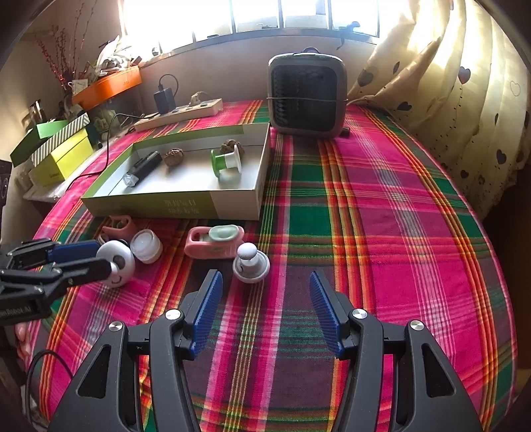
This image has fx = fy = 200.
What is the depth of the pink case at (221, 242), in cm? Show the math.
Actual span ≈ 4.4 cm
Edges: (185, 243), (243, 242)
Span in pixels = √((243 - 185)² + (243 - 242)²) = 58 px
Depth = focal length · actual span / span in pixels = 200 · 4.4 / 58 = 15.2 cm
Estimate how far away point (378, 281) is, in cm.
13.2
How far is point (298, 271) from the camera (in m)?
0.147
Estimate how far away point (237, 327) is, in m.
0.122
